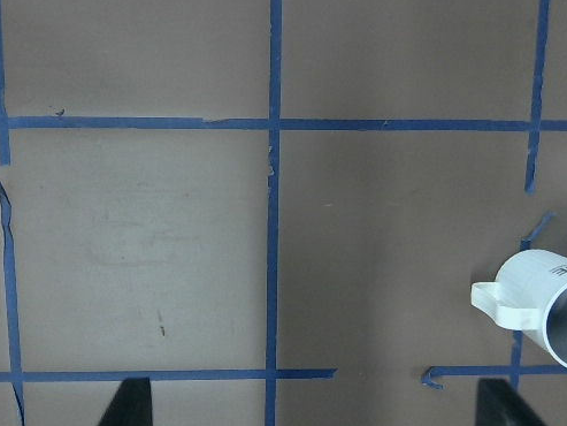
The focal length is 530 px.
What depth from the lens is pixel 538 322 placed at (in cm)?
43.5

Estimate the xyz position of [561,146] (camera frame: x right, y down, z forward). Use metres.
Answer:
(0.260, -0.062, 0.504)

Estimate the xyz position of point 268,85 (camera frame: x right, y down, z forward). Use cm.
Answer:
(-1.3, -11.4, 47.5)

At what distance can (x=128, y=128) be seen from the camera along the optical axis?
473 mm

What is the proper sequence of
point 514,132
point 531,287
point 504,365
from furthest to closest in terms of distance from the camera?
point 504,365, point 514,132, point 531,287

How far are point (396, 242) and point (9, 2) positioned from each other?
40.5 centimetres

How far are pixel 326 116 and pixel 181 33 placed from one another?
5.82 inches

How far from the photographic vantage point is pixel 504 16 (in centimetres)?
48.0

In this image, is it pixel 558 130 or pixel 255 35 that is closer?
pixel 255 35

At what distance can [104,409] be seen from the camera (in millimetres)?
516

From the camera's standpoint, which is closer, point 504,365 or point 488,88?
point 488,88

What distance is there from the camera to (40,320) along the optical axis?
1.629ft

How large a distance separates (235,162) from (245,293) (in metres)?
0.124

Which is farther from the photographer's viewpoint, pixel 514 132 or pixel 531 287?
pixel 514 132

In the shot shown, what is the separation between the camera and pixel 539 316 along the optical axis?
43.4 centimetres

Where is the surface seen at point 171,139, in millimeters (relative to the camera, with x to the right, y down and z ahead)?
(-101, -66, 477)

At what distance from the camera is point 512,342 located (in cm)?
53.4

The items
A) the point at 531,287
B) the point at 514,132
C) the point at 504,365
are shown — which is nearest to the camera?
the point at 531,287

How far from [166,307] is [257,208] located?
0.128 m

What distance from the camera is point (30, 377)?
0.505 metres

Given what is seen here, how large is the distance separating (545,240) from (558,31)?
193 millimetres

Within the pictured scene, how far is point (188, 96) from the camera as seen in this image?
0.472 metres

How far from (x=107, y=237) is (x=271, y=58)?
22.2 centimetres
